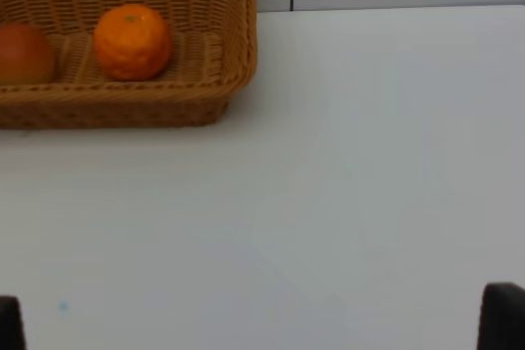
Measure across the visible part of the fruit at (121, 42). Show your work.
Actual size ~ 7.1 cm
Opposite edges: (93, 42), (171, 42)
Size in pixels = 171 - 93 = 78 px
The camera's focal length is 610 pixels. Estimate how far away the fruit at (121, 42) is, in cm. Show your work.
Depth = focal length * actual size / size in pixels = 610 * 7.1 / 78 = 55.5 cm
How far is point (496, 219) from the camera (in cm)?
46.6
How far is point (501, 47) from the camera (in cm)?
61.3
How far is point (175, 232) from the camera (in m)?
0.469
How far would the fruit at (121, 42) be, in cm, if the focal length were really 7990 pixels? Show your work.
Depth = focal length * actual size / size in pixels = 7990 * 7.1 / 78 = 727.3 cm
